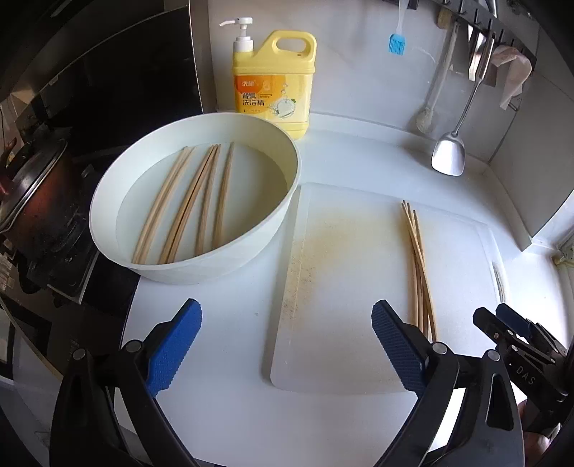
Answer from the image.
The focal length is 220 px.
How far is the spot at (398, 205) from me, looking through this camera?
12.0 inches
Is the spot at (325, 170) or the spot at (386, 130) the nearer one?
The spot at (325, 170)
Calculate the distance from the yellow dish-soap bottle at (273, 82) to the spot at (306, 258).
11.2 inches
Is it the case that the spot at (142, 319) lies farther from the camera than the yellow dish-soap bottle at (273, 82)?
Nope
